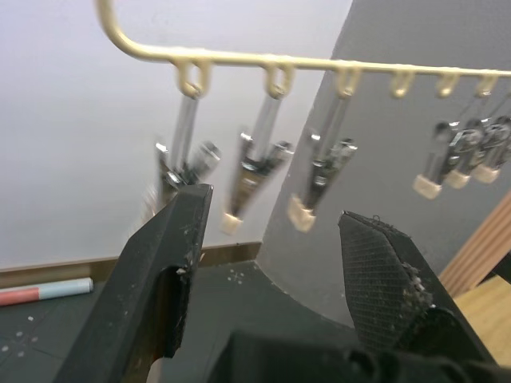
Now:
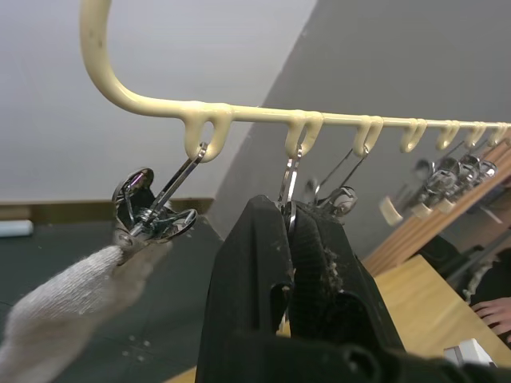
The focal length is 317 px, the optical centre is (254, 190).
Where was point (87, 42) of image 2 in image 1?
moved
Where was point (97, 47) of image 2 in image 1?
moved
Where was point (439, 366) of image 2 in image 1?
on the gripper
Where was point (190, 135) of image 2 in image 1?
moved
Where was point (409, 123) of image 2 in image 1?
moved
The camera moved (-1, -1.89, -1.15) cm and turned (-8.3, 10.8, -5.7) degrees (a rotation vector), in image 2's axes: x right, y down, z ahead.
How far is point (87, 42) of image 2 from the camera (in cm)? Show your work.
In image 1: it moved, so can't triangulate
Depth by eye: about 7.3 cm
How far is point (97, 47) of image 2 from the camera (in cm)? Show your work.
In image 1: it moved, so can't triangulate
Depth by eye: about 7.5 cm
